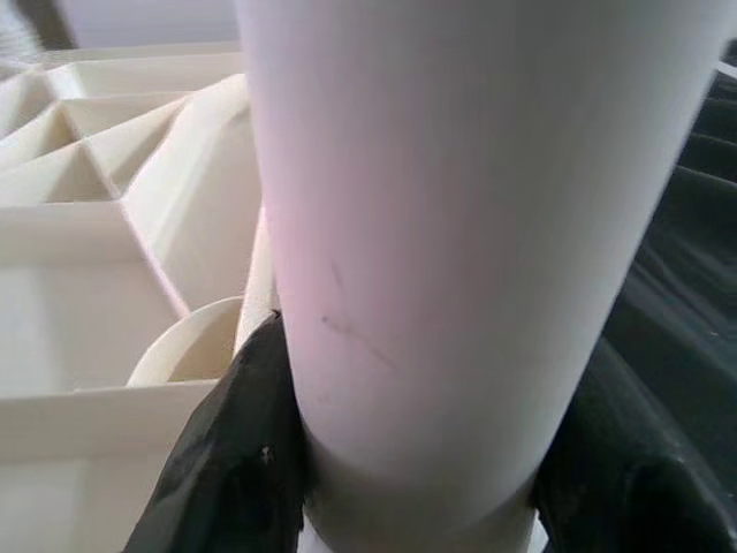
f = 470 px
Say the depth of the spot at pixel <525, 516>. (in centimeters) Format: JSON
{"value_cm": 6.8}
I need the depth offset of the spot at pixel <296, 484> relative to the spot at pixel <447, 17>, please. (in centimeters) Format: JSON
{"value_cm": 2.5}
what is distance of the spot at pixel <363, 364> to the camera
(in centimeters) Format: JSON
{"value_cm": 5.1}
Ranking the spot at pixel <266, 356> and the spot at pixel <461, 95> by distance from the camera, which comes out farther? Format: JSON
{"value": "spot at pixel <266, 356>"}
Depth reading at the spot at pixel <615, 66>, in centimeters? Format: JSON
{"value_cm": 3.9}
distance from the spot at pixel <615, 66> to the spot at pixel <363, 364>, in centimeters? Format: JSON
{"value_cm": 3.7}
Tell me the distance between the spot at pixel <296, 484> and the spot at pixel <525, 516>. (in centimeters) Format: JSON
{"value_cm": 3.4}
